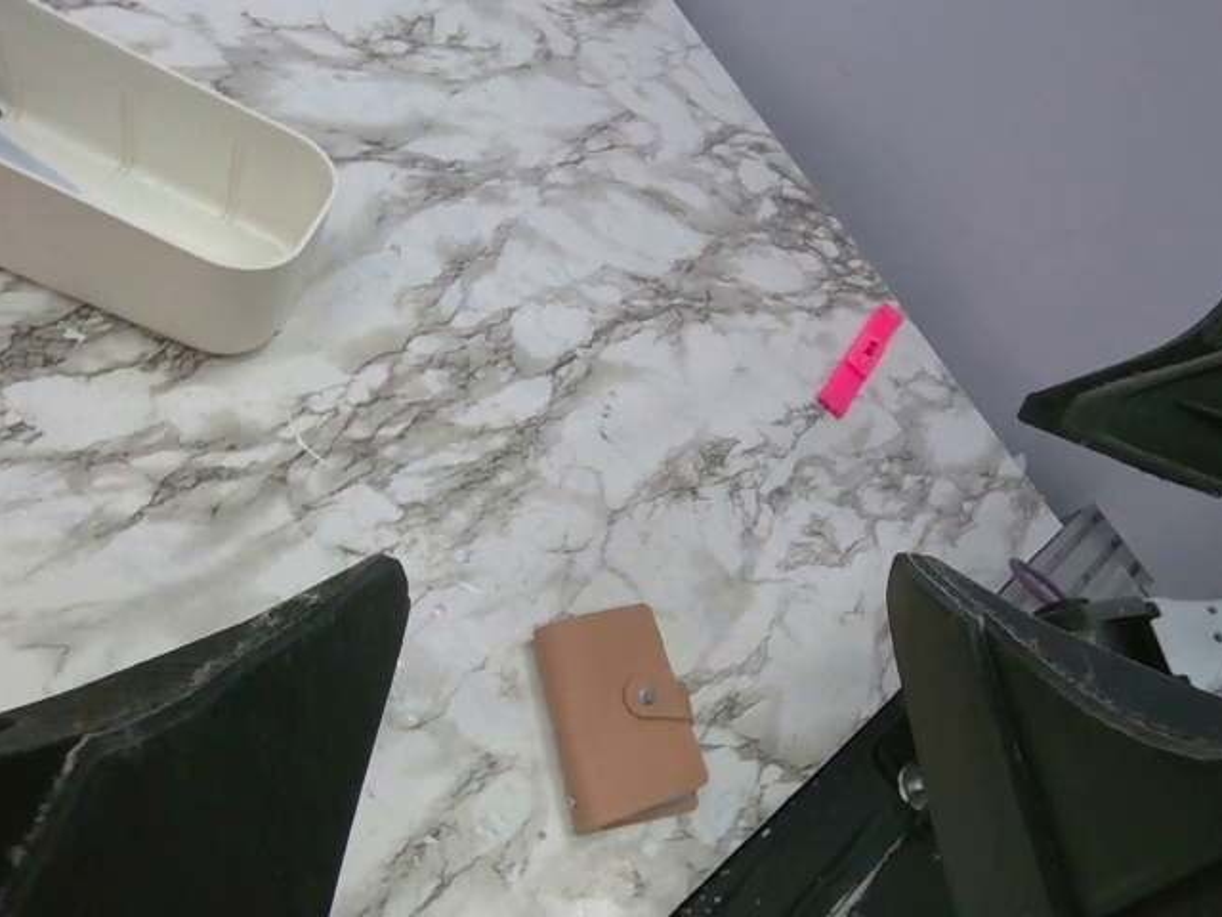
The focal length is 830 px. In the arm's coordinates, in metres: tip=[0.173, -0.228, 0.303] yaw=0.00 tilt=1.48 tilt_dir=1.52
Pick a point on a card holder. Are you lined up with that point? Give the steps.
Card holder: pixel (619, 698)
Going straight down, the gripper lands at: (346, 840)
Gap right in the picture ≈ 0.120 m
Gap up in the picture ≈ 0.078 m
Picture right, in the arm's axes = (cos(yaw), sin(yaw)) = (cos(0.00), sin(0.00)) = (1.000, 0.000)
Picture up, in the arm's axes = (-sin(yaw), cos(yaw)) = (0.000, 1.000)
Move = gap right × picture right + gap up × picture up = 0.120 × (1.000, 0.000) + 0.078 × (0.000, 1.000) = (0.120, 0.078) m
Goal = tip + move = (0.173, -0.228) + (0.120, 0.078) = (0.293, -0.150) m
Distance to move = √(0.120² + 0.078²) = 0.143 m
Lined up (within 0.02 m)? 0.143 ≥ 0.02, so no
